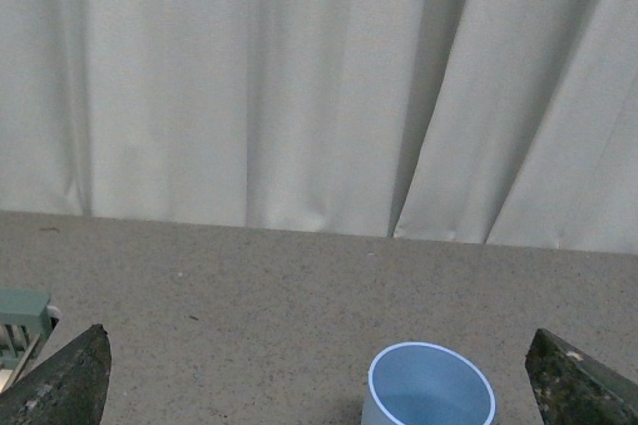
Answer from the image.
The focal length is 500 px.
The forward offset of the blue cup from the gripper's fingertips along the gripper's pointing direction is 182 millimetres.
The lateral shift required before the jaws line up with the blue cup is 108 millimetres to the right.
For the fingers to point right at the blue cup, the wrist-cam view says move down.
